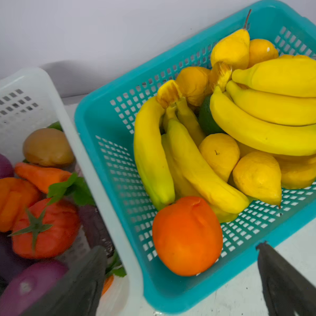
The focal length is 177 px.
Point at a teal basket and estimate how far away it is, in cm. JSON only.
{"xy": [90, 114], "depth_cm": 24.4}
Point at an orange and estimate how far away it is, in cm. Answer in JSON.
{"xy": [186, 232], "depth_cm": 17.0}
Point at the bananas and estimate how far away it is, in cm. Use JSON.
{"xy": [271, 109], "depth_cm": 19.0}
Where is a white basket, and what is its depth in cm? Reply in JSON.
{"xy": [11, 90], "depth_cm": 26.9}
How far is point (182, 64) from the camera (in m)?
0.273
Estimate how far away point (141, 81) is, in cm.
25.8
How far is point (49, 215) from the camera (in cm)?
23.1
